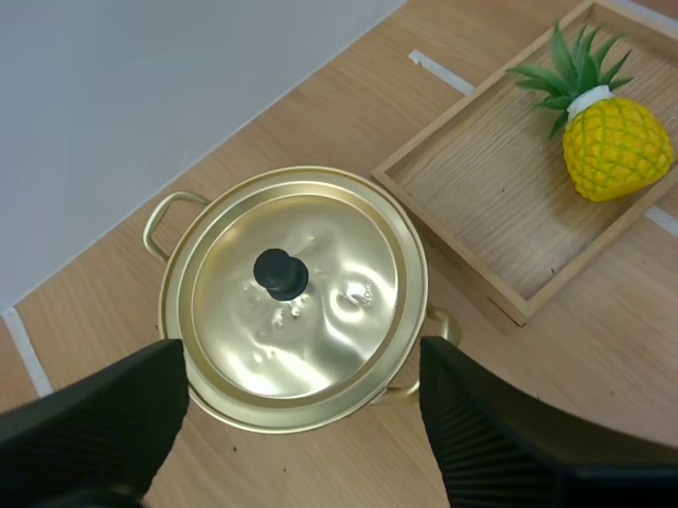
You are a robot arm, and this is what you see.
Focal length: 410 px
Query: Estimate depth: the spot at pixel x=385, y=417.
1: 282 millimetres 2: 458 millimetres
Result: 1: 282 millimetres
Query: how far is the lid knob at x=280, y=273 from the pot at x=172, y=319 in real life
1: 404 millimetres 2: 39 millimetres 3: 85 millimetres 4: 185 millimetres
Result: 3: 85 millimetres
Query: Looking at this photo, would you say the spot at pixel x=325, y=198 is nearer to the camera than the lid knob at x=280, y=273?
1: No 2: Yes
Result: 1: No
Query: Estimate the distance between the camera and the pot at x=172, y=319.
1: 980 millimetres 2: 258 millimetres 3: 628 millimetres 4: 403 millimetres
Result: 2: 258 millimetres
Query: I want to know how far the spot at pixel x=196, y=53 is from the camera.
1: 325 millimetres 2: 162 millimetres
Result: 1: 325 millimetres
